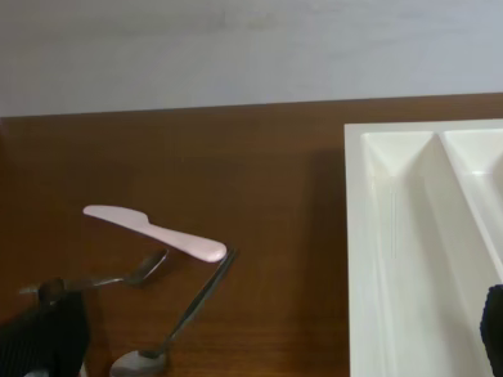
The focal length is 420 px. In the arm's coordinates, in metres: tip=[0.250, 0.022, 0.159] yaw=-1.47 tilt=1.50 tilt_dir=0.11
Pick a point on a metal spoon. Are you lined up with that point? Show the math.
Metal spoon: at (139, 364)
Where the gripper would land if lowered vertically: below the image
Gap right in the image ≈ -0.109 m
Gap up in the image ≈ 0.099 m
Image right, in the arm's axes = (cos(yaw), sin(yaw)) = (cos(-1.47), sin(-1.47)) = (0.101, -0.995)
Image up, in the arm's axes = (-sin(yaw), cos(yaw)) = (0.995, 0.101)
Move = gap right × image right + gap up × image up = -0.109 × (0.101, -0.995) + 0.099 × (0.995, 0.101) = (0.087, 0.118) m
New position = tip + move = (0.250, 0.022) + (0.087, 0.118) = (0.337, 0.140) m
Distance to move = √(0.087² + 0.118²) = 0.147 m
Lined up (within 0.02 m)? 0.147 ≥ 0.02, so no
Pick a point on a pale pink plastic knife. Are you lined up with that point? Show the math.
Pale pink plastic knife: at (202, 248)
Where the gripper would land if lowered vertically: below the image
Gap right in the image ≈ -0.088 m
Gap up in the image ≈ 0.208 m
Image right, in the arm's axes = (cos(yaw), sin(yaw)) = (cos(-1.47), sin(-1.47)) = (0.101, -0.995)
Image up, in the arm's axes = (-sin(yaw), cos(yaw)) = (0.995, 0.101)
Move = gap right × image right + gap up × image up = -0.088 × (0.101, -0.995) + 0.208 × (0.995, 0.101) = (0.198, 0.109) m
New position = tip + move = (0.250, 0.022) + (0.198, 0.109) = (0.448, 0.131) m
Distance to move = √(0.198² + 0.109²) = 0.226 m
Lined up (within 0.02 m)? 0.226 ≥ 0.02, so no
